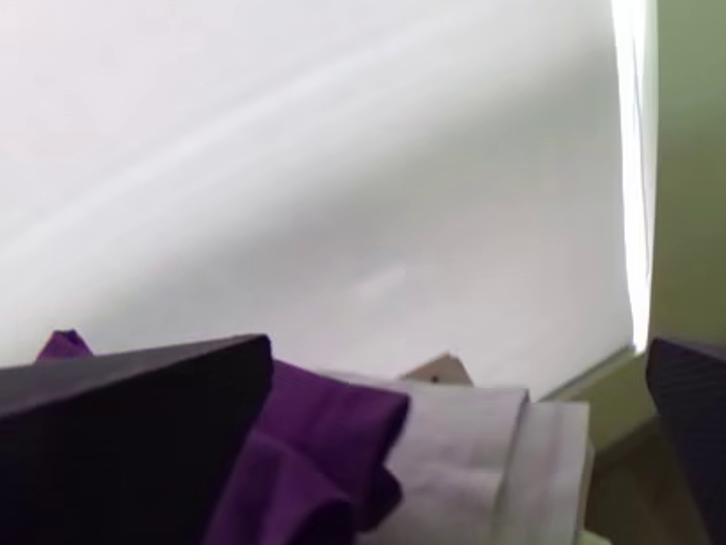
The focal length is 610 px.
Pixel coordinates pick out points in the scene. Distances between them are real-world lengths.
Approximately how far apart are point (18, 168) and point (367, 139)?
0.25 meters

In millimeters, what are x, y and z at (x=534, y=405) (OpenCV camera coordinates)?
(74, 60, 260)

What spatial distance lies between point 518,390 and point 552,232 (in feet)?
1.11

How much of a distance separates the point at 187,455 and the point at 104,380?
20 millimetres

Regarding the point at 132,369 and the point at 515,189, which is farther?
the point at 515,189

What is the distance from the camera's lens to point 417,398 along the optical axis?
0.920 feet

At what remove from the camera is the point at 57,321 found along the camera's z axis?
1.469ft

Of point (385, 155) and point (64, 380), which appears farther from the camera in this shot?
point (385, 155)

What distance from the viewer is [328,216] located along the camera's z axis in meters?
0.47

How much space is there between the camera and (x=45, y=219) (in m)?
0.39

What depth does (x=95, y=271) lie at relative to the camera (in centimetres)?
43.2

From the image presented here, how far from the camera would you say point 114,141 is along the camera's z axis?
371mm

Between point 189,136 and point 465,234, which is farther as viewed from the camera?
point 465,234

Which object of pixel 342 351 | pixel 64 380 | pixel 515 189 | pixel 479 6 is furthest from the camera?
pixel 342 351

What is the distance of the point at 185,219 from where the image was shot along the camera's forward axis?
428mm

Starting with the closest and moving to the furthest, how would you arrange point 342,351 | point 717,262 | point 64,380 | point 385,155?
point 64,380 < point 385,155 < point 342,351 < point 717,262

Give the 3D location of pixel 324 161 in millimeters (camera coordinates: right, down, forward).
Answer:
(-28, -79, 434)

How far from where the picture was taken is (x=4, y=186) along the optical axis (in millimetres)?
362

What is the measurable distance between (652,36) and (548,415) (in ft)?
1.14

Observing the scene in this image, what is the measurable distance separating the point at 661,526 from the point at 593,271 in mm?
787

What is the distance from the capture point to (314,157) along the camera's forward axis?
42.9 centimetres

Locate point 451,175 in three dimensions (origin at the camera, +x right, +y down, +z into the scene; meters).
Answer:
(0.070, -0.077, 0.479)

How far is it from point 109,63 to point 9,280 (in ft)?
0.62
